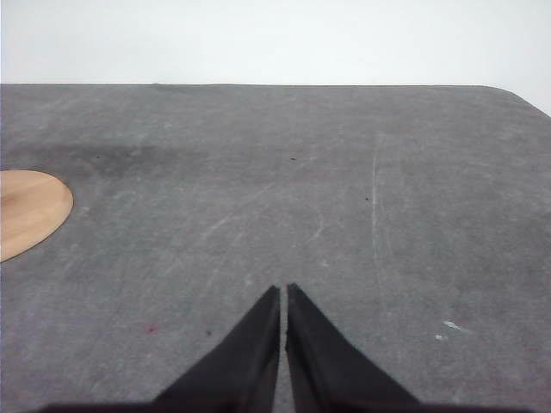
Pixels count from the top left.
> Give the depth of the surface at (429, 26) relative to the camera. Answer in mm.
~640 millimetres
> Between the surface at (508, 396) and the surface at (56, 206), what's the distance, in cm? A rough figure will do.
~37 centimetres
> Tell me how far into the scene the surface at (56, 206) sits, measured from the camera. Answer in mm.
~349 millimetres
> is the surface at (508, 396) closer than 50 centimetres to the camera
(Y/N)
Y
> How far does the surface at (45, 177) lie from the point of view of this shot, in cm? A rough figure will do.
~39 centimetres
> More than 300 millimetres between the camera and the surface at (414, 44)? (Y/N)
Y
